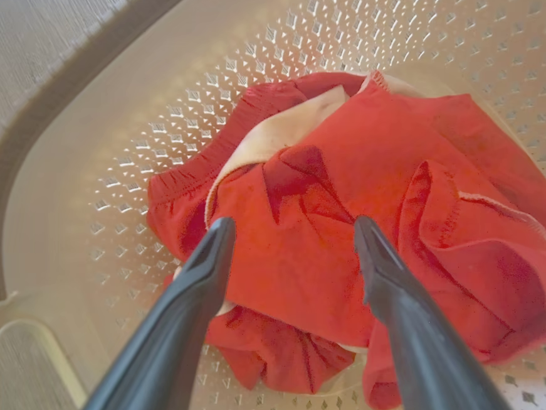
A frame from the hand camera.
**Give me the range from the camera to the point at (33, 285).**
15.0 centimetres.

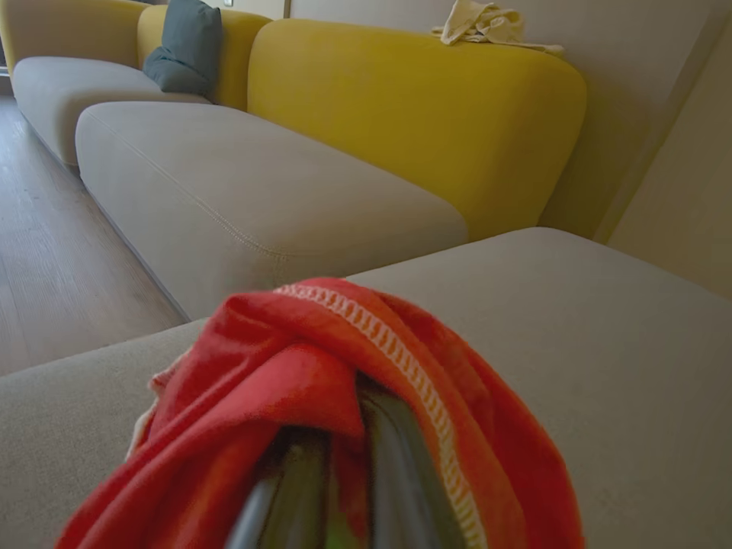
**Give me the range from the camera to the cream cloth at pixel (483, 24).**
85.0 centimetres.

